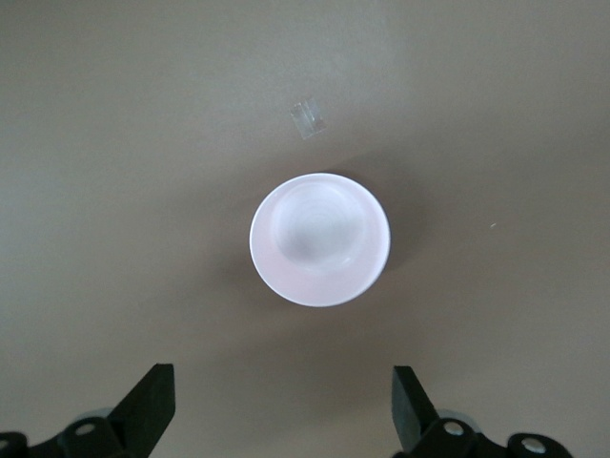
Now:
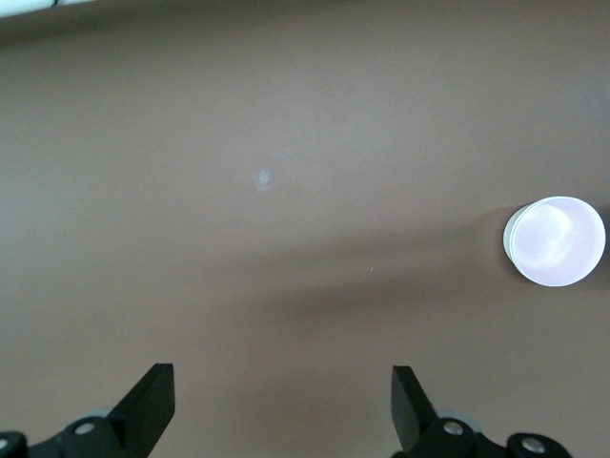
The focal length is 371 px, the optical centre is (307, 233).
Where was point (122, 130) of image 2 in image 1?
[56, 82]
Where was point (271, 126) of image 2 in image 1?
[304, 25]
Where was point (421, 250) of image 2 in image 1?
[566, 183]
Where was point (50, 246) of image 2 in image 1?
[4, 287]
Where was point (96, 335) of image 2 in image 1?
[110, 392]
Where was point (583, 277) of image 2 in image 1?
out of view
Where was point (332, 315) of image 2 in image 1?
[440, 302]
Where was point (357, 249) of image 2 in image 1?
[469, 201]
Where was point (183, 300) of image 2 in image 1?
[221, 323]
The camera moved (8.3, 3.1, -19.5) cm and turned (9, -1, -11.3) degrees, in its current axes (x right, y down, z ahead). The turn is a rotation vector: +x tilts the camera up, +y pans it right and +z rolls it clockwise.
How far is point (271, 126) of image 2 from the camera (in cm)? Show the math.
Same point in image 1: (304, 25)
Lens distortion: small
Without the rotation = (304, 25) rotated by (-9, 1, 11.3) degrees = (343, 99)
Shift in x = 343 - 271 = 72 px
Pixels from centre = 343 - 307 = 36 px
Depth = (focal length * move right - pixels from centre * move ahead) / shift = (371 * 8.3 - 36 * (-19.5)) / 72 = (3079.3 - (-702)) / 72 = 3781.3 / 72 = 52.5 cm
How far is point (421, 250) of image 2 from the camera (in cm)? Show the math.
Same point in image 1: (566, 183)
Lens distortion: small
Without the rotation = (566, 183) rotated by (-9, 1, 11.3) degrees = (575, 294)
Shift in x = 575 - 421 = 154 px
Pixels from centre = 575 - 307 = 268 px
Depth = (focal length * move right - pixels from centre * move ahead) / shift = (371 * 8.3 - 268 * (-19.5)) / 154 = (3079.3 - (-5226)) / 154 = 8305.3 / 154 = 53.9 cm
